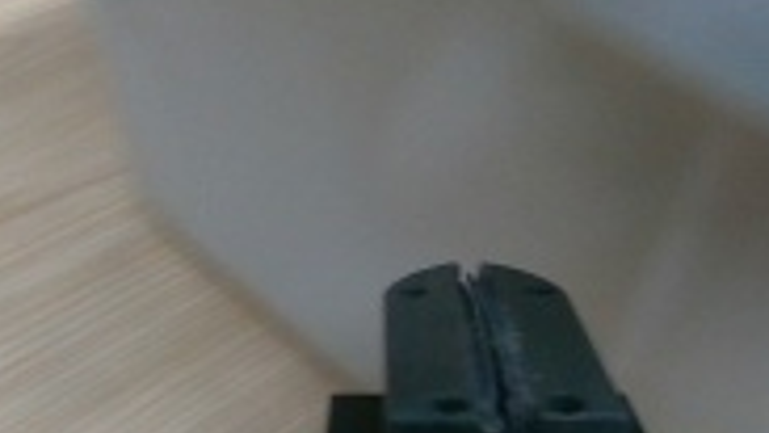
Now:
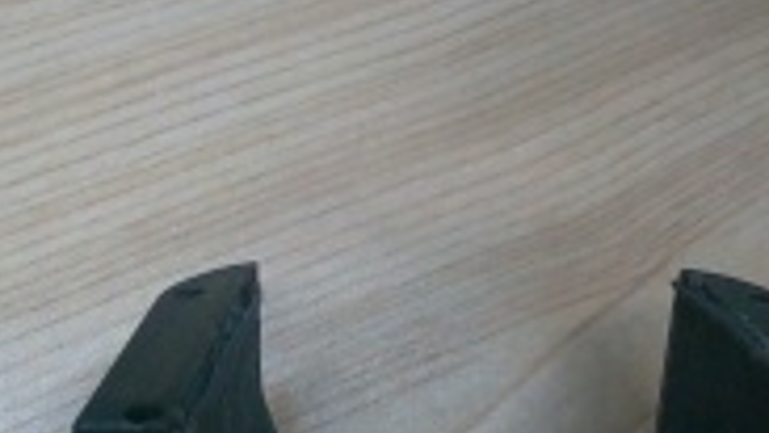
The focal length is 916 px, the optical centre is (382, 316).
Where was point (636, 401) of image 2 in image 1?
out of view
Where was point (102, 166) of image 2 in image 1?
out of view
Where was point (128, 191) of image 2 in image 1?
out of view
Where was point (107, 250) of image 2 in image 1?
out of view
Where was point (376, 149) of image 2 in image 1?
out of view
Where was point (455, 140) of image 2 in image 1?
out of view
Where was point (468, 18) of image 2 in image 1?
out of view
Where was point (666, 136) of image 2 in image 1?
out of view
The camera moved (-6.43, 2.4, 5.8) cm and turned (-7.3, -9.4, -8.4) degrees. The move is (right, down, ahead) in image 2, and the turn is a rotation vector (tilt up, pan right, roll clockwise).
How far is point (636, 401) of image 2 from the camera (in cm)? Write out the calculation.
In image 1: out of view, so can't triangulate
Estimated depth ≈ 11.2 cm
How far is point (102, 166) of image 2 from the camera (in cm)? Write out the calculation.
In image 1: out of view, so can't triangulate
Estimated depth ≈ 12.8 cm
